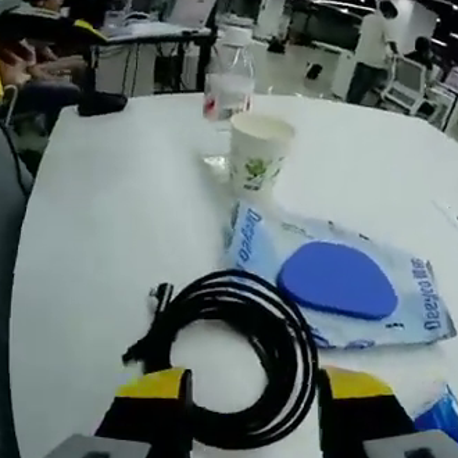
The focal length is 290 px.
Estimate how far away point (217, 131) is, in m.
0.458
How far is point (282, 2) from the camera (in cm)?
422.8
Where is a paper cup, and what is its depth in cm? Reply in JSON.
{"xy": [263, 139], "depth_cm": 27.1}
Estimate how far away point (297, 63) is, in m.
4.565
